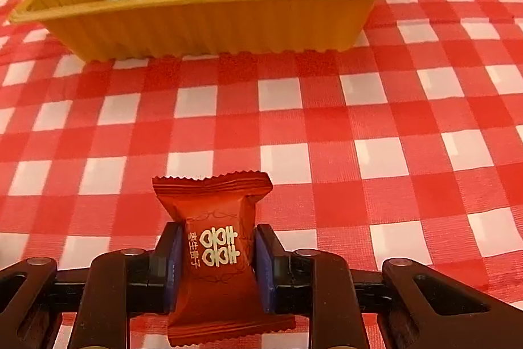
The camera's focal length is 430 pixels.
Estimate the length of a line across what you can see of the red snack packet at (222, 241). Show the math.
Physical size ~ 5.4 cm
Endpoints: (216, 177), (232, 337)
Apparent size = sqrt((232 - 216)**2 + (337 - 177)**2) = 161 px
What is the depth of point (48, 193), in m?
0.252
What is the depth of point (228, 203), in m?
0.140
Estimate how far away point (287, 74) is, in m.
0.284
